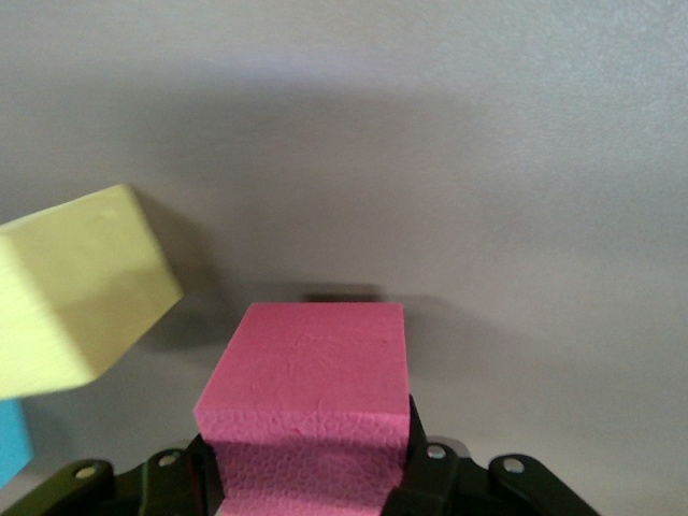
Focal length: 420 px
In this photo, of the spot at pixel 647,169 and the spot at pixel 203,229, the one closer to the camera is the spot at pixel 647,169.
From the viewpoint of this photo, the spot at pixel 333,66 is 14.8 cm away.
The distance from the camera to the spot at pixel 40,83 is 16.9 cm.
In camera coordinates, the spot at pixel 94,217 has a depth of 16.3 cm.
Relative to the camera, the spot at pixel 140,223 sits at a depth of 18.5 cm.
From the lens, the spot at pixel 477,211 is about 16.1 cm away.
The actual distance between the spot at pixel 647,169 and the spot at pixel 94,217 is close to 20.7 cm.
